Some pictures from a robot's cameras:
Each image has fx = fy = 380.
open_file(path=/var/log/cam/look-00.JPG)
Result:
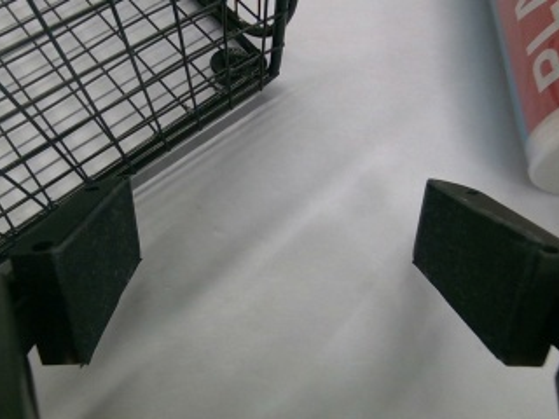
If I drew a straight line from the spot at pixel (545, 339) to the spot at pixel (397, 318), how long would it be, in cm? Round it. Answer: 4 centimetres
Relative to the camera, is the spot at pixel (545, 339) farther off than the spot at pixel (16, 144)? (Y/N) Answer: N
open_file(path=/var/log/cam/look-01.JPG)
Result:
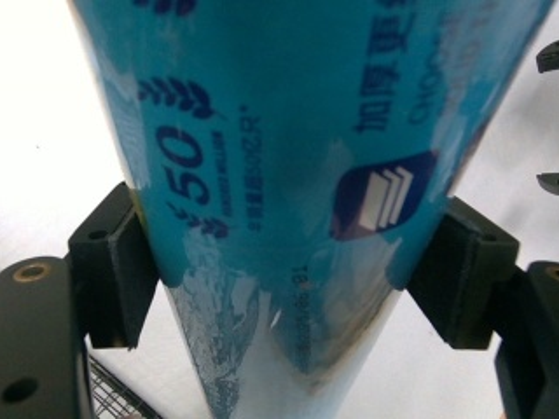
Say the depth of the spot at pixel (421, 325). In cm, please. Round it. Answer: 27 centimetres
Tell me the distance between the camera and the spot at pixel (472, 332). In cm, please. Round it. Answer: 8 centimetres
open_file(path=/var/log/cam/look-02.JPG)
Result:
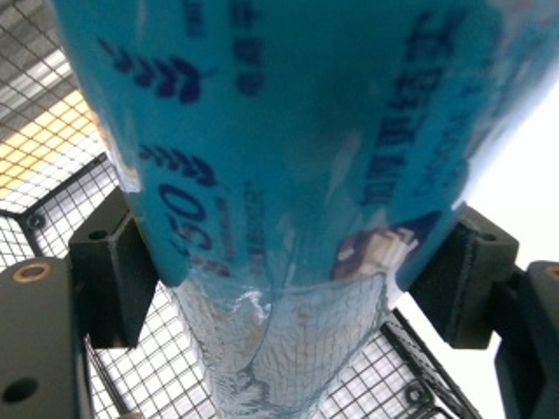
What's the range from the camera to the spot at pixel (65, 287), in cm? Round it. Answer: 6 centimetres
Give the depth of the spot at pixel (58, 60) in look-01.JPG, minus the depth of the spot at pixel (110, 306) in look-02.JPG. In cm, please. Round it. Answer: 21 centimetres
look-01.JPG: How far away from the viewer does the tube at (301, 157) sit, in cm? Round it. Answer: 5 centimetres
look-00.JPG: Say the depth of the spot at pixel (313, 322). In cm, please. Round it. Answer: 11 centimetres
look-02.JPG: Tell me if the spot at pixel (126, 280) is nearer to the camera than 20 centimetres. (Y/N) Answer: Y
